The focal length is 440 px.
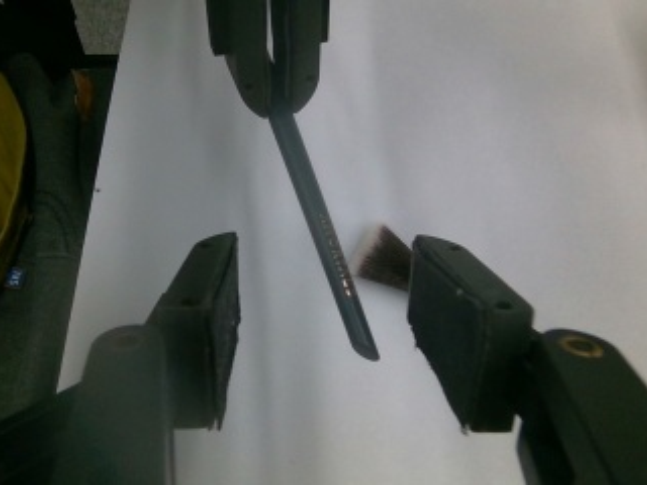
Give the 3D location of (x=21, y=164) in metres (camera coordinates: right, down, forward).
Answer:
(-0.197, -0.051, 0.268)

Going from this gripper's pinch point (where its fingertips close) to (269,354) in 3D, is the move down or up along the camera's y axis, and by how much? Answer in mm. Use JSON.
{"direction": "down", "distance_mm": 41}

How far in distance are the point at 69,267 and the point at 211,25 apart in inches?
7.54

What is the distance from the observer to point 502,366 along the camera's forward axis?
7.5 cm

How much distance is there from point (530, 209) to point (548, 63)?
0.085m

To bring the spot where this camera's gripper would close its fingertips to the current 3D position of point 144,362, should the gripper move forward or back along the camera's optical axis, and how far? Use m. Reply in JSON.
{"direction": "back", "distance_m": 0.048}

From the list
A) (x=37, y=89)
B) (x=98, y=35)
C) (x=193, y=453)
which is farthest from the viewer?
(x=98, y=35)

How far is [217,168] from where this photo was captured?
21.5 cm

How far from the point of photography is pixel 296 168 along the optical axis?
131mm

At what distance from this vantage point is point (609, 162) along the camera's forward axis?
228mm

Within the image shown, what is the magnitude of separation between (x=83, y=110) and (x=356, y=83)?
226mm

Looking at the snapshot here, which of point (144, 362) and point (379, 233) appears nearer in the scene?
point (144, 362)

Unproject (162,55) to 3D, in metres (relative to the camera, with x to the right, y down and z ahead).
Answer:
(-0.087, -0.102, 0.231)

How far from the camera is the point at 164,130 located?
0.219m

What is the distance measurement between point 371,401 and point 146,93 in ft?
0.618

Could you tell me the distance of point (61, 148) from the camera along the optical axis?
0.287m

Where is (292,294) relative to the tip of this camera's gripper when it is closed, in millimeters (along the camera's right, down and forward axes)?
(-14, 15, 88)

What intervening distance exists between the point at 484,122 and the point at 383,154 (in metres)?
0.055

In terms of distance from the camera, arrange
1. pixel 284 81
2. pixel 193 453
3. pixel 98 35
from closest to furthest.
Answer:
pixel 284 81 < pixel 193 453 < pixel 98 35

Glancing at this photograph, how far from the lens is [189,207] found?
0.684 feet

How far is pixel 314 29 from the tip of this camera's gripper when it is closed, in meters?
0.070

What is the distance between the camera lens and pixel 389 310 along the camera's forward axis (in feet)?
0.660

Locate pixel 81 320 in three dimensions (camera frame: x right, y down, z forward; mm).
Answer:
(-110, 36, 191)

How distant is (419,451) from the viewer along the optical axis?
18.6cm

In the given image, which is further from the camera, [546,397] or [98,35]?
[98,35]

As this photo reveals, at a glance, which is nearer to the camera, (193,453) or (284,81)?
(284,81)

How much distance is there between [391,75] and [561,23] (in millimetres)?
100
